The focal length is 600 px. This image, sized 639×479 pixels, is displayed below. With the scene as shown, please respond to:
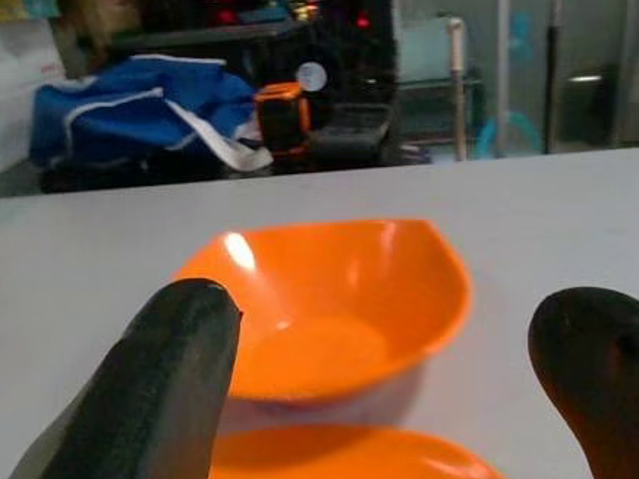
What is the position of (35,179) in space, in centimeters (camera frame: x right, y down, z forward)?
(-41.7, -8.8, 89.9)

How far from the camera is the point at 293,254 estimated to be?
432mm

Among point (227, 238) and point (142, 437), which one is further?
point (227, 238)

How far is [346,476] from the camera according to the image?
0.274m

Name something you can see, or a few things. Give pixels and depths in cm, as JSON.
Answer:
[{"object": "bowl", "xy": [324, 303], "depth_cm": 42.2}]

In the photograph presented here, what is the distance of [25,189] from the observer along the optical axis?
807mm

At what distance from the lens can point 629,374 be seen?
0.075 meters

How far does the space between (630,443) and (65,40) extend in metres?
1.236

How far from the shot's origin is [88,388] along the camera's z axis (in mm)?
68

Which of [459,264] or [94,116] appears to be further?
[94,116]

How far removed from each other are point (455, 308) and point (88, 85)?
70.9cm

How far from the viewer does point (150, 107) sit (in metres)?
0.839

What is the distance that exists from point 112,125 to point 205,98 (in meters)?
0.141

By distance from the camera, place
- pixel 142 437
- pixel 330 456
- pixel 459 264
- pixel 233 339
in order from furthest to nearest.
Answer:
pixel 459 264 → pixel 330 456 → pixel 233 339 → pixel 142 437

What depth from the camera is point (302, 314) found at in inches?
16.54

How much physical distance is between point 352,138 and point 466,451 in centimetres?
58.7

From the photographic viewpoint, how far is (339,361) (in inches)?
14.74

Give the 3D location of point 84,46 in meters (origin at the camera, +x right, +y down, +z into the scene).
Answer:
(-0.450, -0.370, 1.174)
